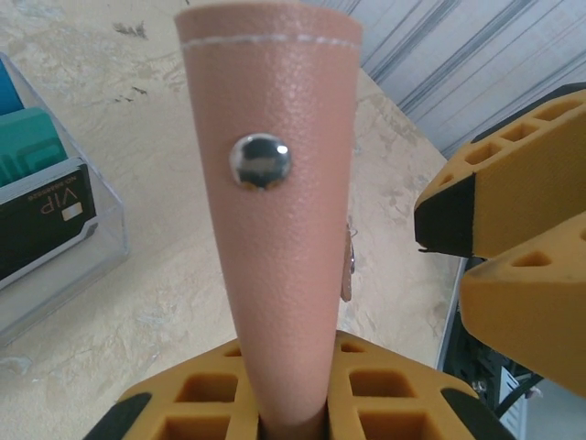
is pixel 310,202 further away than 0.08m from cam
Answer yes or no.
no
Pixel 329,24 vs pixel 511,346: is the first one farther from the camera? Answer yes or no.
no
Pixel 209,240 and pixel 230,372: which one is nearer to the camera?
pixel 230,372
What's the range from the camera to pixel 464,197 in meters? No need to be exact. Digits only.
0.11
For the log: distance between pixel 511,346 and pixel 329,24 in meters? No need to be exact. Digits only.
0.07
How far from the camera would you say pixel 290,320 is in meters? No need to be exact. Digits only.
0.05
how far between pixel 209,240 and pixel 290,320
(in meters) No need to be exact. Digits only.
0.24
